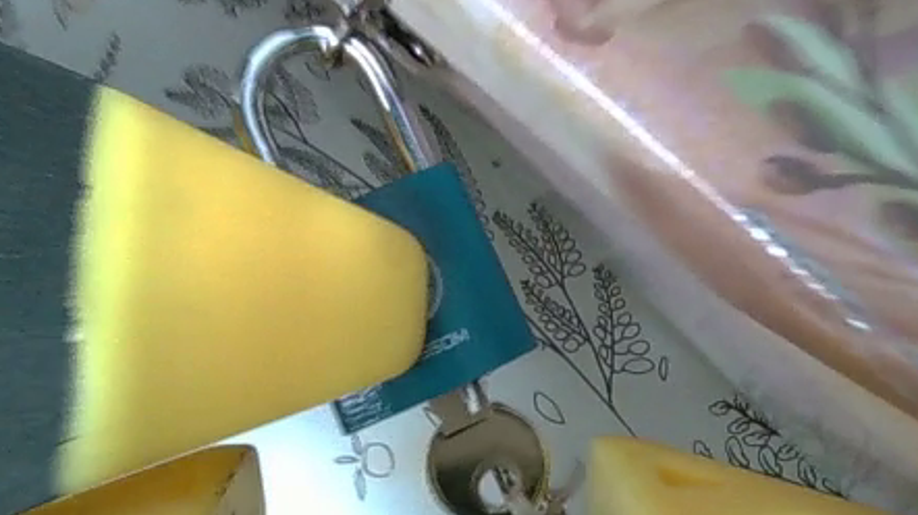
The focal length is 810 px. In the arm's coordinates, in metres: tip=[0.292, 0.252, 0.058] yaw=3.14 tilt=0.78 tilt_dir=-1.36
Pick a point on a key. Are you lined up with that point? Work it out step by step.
Key: at (487, 457)
Going straight down, the gripper lands at: (480, 464)
Error right in the image ≈ 0.001 m
Error up in the image ≈ 0.001 m
Image right, in the arm's axes = (cos(yaw), sin(yaw)) = (cos(3.14), sin(3.14)) = (-1.000, 0.002)
Image up, in the arm's axes = (-sin(yaw), cos(yaw)) = (-0.002, -1.000)
Move = error right · image right + error up · image up = 0.001 · (-1.000, 0.002) + 0.001 · (-0.002, -1.000) = (-0.001, -0.001) m
Target = tip + move = (0.292, 0.252) + (-0.001, -0.001) = (0.291, 0.251) m
Length of the move = √((-0.001)² + (-0.001)²) = 0.001 m
Lined up (within 0.02 m)? 0.001 < 0.02, so yes
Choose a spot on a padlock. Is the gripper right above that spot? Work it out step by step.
Padlock: at (449, 270)
Going straight down, the gripper lands at: (480, 464)
Error right in the image ≈ 0.005 m, ignoring height (the point only appears left of the landing spot because of the viewpoint)
Error up in the image ≈ 0.023 m
Image right, in the arm's axes = (cos(yaw), sin(yaw)) = (cos(3.14), sin(3.14)) = (-1.000, 0.002)
Image up, in the arm's axes = (-sin(yaw), cos(yaw)) = (-0.002, -1.000)
Move = error right · image right + error up · image up = 0.005 · (-1.000, 0.002) + 0.023 · (-0.002, -1.000) = (-0.005, -0.023) m
Target = tip + move = (0.292, 0.252) + (-0.005, -0.023) = (0.287, 0.229) m
Length of the move = √((-0.005)² + (-0.023)²) = 0.024 m
Lined up (within 0.02 m)? 0.024 ≥ 0.02, so no
